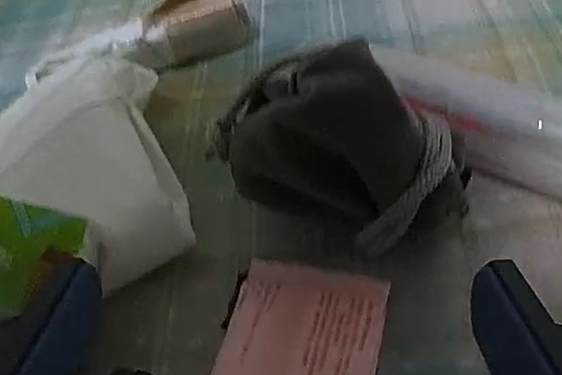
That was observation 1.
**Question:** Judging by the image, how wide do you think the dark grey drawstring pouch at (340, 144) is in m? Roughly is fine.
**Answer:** About 0.06 metres.

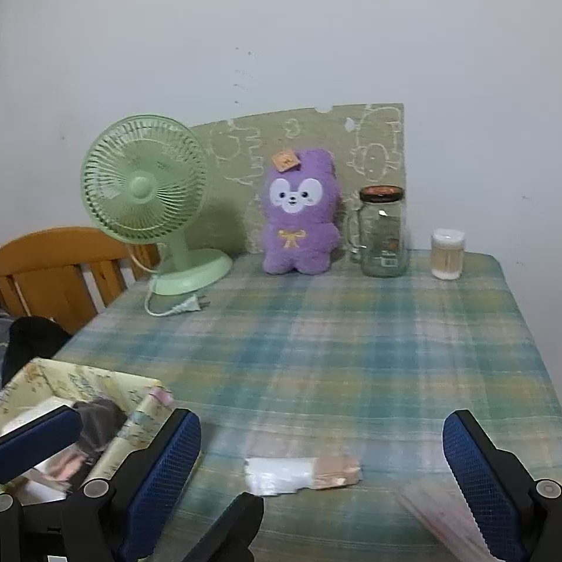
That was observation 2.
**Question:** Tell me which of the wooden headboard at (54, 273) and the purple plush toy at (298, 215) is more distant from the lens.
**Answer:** The wooden headboard is more distant.

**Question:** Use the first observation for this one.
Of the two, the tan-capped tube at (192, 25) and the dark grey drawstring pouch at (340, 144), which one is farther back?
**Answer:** The tan-capped tube is deeper.

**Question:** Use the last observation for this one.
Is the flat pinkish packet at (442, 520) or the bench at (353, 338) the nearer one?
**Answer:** The flat pinkish packet is nearer the lens.

